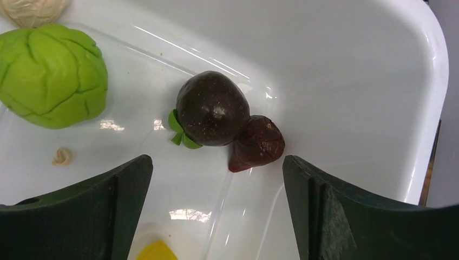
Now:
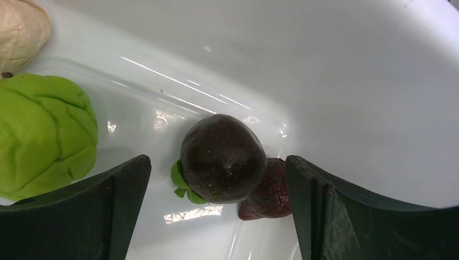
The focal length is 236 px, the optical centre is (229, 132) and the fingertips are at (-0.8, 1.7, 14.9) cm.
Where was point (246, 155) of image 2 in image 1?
[230, 98]
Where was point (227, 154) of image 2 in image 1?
[214, 96]
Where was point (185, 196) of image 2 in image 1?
[181, 143]
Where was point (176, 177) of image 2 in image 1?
[173, 122]
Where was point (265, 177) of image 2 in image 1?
[249, 128]
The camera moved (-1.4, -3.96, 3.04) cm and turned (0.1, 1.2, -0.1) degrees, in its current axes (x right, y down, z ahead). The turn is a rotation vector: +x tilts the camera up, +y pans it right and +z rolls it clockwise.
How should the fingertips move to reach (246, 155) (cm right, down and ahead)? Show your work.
Match in image 1: (230, 98)
Lens distortion: small
Without the rotation = (230, 98) rotated by (-0.1, -1.2, 0.1) degrees = (225, 98)
Shift in y = 98 − 155 = -57 px
Pixels from centre = 98 − 132 = -34 px
Depth = (focal length × move down − pixels from centre × move ahead) ÷ shift = (236 × (-3.96) − (-34) × 3.04) ÷ (-57) = (-934.56 − (-103.36)) ÷ (-57) = -831.2 ÷ (-57) = 14.6 cm
Right of the camera = (x − centre x) × depth ÷ focal length = (246 − 229) × 14.6 ÷ 236 = 1.1 cm
Down from the camera = (y − centre y) × depth ÷ focal length = (155 − 132) × 14.6 ÷ 236 = 1.4 cm
From the fingertips = (right, down, depth) − fingertips = (1.1, 1.4, 14.6) − (-0.8, 1.7, 14.9) = (1.9, -0.3, -0.3) cm
Between the fingers? yes
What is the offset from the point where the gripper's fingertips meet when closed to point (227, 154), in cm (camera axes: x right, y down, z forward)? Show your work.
Match in image 1: (214, 96)
Lens distortion: small
Without the rotation = (214, 96) rotated by (-0.1, -1.2, 0.1) degrees = (209, 96)
Shift in y = 96 − 154 = -58 px
Pixels from centre = 96 − 132 = -36 px
Depth = (focal length × move down − pixels from centre × move ahead) ÷ shift = (236 × (-3.96) − (-36) × 3.04) ÷ (-58) = (-934.56 − (-109.44)) ÷ (-58) = -825.12 ÷ (-58) = 14.2 cm
Right of the camera = (x − centre x) × depth ÷ focal length = (227 − 229) × 14.2 ÷ 236 = -0.1 cm
Down from the camera = (y − centre y) × depth ÷ focal length = (154 − 132) × 14.2 ÷ 236 = 1.3 cm
From the fingertips = (right, down, depth) − fingertips = (-0.1, 1.3, 14.2) − (-0.8, 1.7, 14.9) = (0.7, -0.4, -0.7) cm
Between the fingers? yes
